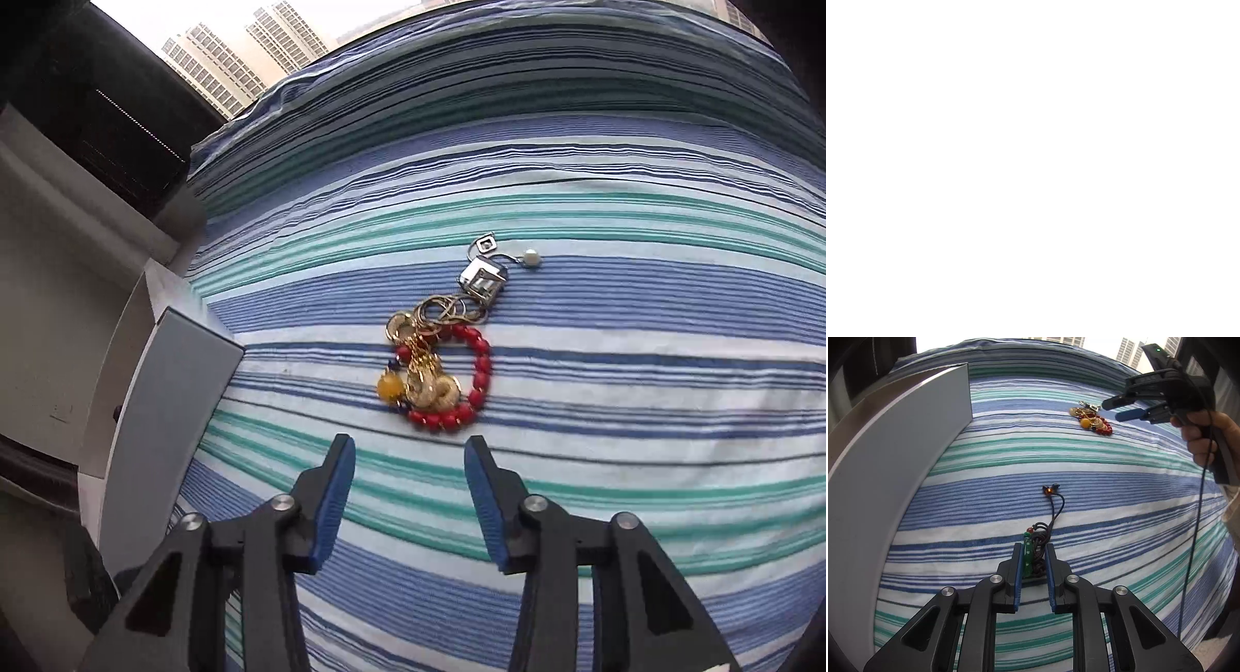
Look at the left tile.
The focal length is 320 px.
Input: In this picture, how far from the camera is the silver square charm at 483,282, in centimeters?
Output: 18.7 cm
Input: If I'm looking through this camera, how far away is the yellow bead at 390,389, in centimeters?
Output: 18.5 cm
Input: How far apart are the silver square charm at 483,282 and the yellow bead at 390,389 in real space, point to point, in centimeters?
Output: 8.5 cm
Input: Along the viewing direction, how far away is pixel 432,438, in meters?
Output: 0.170 m
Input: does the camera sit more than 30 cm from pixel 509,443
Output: no
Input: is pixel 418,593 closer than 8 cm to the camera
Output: no
